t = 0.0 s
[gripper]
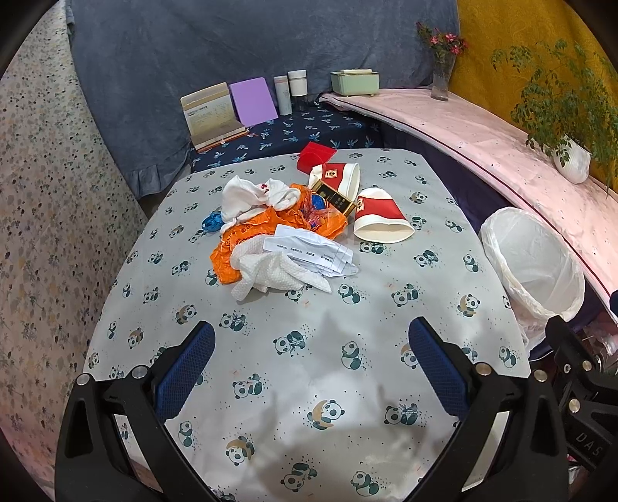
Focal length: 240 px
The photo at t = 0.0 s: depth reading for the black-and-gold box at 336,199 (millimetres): 367
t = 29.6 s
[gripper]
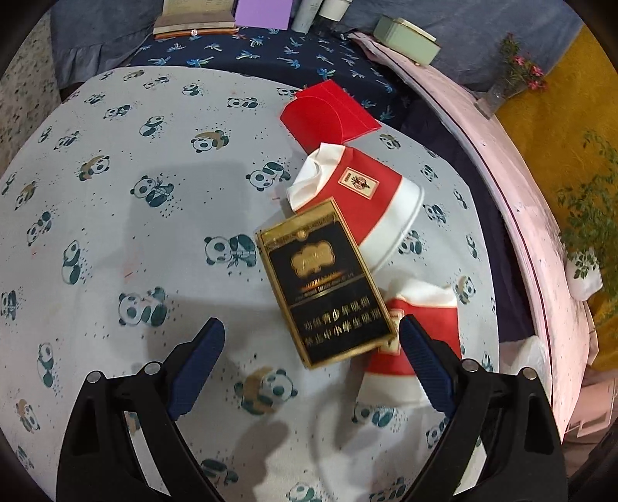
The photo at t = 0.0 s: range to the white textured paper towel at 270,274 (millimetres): 290
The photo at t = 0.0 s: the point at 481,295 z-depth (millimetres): 256
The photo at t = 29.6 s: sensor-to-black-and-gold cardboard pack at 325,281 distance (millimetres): 135
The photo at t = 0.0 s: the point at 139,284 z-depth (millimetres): 339
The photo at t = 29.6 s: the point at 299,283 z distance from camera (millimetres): 138
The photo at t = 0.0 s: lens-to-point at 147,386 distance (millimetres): 59
